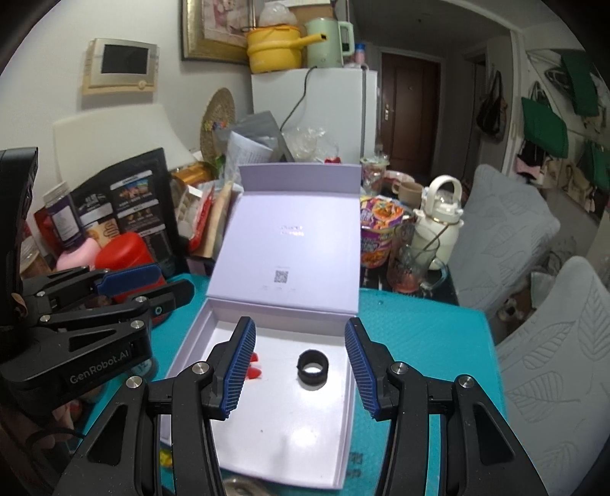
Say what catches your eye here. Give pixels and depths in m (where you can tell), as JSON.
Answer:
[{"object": "white kettle", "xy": [439, 218], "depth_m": 0.382}, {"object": "black ring", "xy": [313, 369]}, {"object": "red plastic propeller", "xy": [254, 371], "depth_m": 0.279}, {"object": "lilac gift box", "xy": [191, 343], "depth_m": 0.285}, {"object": "noodle cup", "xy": [381, 229], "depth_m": 0.396}, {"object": "red canister", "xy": [127, 248], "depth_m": 0.285}]

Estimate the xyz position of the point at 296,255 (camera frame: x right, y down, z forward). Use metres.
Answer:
(-0.006, -0.007, 0.348)

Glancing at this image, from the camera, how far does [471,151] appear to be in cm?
195.5

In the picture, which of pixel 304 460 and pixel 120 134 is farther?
pixel 120 134

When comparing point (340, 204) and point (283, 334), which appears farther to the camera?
point (340, 204)

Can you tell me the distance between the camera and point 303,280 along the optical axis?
327 millimetres

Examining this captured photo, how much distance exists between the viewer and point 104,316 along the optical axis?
8.2cm

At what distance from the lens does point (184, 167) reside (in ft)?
1.803

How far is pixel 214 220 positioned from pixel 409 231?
0.360 metres

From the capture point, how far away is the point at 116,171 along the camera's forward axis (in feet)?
0.967

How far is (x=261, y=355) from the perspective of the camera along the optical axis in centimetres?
31.4

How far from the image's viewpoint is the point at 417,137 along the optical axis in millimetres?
2940

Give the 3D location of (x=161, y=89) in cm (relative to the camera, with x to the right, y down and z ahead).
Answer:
(-39.2, -48.1, 44.5)

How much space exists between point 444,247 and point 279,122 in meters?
0.788

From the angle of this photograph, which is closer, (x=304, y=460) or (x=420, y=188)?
(x=304, y=460)

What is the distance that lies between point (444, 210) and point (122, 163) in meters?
0.588

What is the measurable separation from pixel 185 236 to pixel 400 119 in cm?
366.1

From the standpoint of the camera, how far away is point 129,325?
84 millimetres
